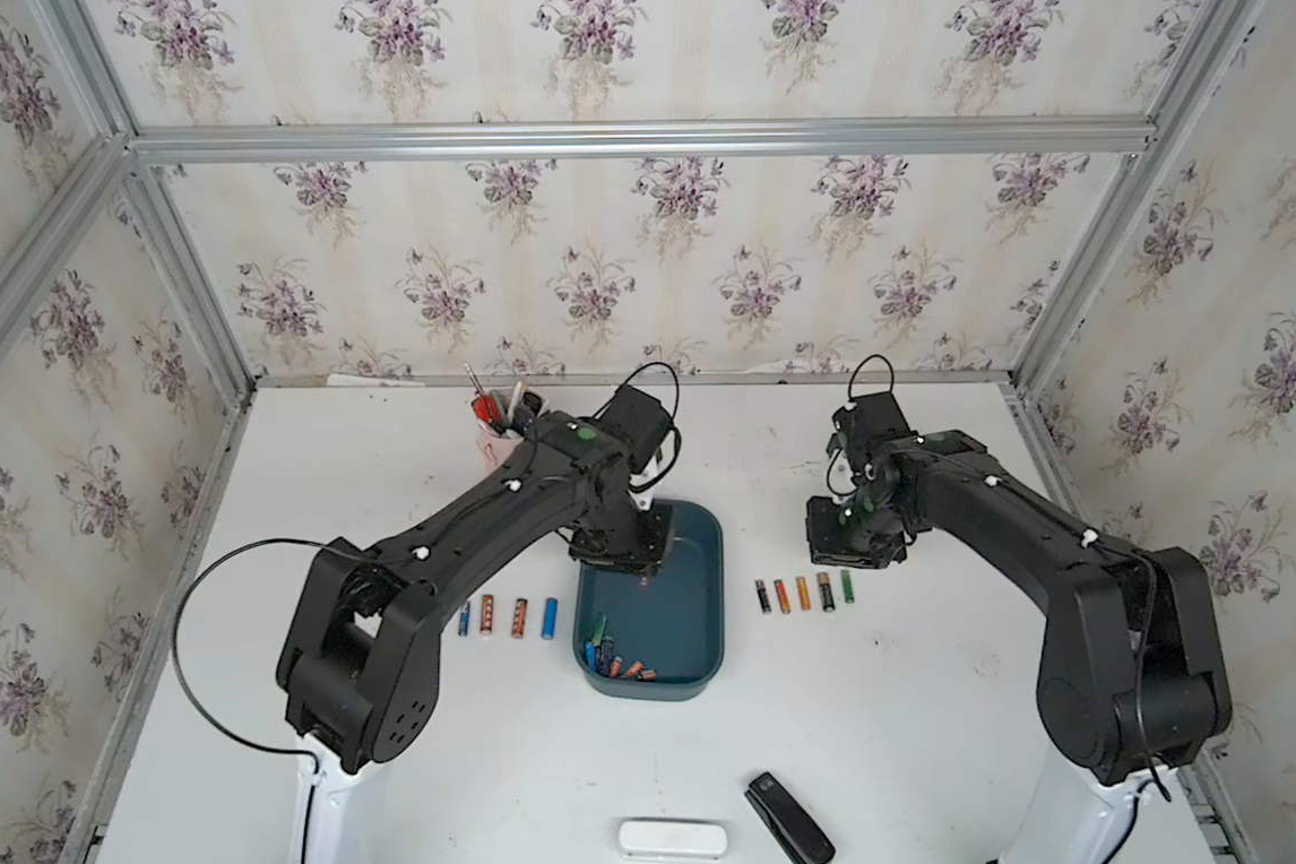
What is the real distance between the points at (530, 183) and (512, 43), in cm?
17.2
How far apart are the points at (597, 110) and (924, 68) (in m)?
0.37
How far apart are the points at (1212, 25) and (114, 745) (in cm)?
142.3
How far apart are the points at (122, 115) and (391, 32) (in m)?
0.32
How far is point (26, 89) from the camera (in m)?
0.82
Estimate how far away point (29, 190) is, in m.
0.83
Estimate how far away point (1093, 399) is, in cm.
113.9
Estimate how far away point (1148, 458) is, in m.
1.04
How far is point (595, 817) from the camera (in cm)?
83.8
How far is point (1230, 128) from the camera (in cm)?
90.0
